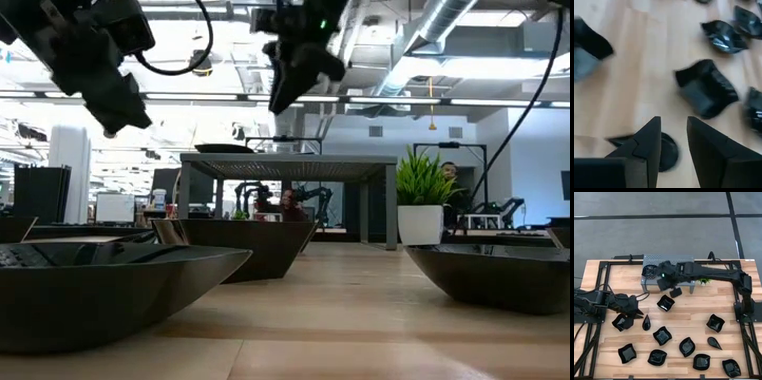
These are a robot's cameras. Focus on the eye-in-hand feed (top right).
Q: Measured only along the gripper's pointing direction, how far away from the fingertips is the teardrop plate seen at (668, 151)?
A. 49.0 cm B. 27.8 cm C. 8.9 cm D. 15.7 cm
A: C. 8.9 cm
